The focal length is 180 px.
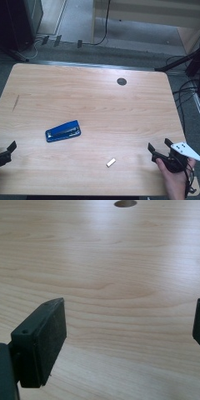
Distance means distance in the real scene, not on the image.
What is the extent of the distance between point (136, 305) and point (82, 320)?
0.180 ft

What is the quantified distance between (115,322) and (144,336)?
3.0cm

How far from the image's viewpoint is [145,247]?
0.251 m

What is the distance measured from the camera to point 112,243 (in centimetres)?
27.1

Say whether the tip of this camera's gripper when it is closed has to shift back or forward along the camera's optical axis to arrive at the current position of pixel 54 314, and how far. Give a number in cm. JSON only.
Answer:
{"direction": "back", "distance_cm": 2.4}

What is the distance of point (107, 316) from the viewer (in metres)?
0.176

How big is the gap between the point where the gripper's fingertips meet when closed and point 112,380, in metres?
0.057

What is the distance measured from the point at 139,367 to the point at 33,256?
219mm

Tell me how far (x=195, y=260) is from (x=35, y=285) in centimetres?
20.0

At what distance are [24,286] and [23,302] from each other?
0.028 m

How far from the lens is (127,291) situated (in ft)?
0.643

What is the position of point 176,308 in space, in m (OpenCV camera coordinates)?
(0.075, 0.008, 0.169)

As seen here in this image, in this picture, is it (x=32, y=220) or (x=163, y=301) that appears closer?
(x=163, y=301)

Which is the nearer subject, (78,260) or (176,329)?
(176,329)

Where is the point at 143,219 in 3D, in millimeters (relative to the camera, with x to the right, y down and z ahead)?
(78, -143, 316)

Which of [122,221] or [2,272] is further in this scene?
[122,221]

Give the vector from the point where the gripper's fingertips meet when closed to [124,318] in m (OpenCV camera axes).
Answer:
(0.005, 0.011, 0.060)

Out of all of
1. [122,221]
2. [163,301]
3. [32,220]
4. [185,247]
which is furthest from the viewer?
[32,220]

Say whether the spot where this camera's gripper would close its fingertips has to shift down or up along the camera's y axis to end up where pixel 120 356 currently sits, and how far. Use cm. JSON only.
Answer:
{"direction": "down", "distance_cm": 3.9}

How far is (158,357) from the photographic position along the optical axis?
0.140 meters

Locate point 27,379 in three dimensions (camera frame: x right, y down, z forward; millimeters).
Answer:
(-27, 30, 70)

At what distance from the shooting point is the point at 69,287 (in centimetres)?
21.3

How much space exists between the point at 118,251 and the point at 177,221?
0.434 ft

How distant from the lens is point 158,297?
183mm

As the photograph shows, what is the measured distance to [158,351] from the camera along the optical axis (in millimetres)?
143

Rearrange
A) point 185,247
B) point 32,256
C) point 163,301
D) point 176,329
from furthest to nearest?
point 32,256 > point 185,247 > point 163,301 > point 176,329

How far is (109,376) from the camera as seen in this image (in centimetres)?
13.5
